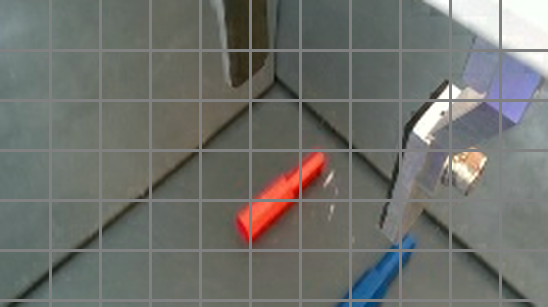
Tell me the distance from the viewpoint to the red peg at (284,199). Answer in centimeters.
34.8
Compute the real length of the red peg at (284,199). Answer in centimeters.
10.2
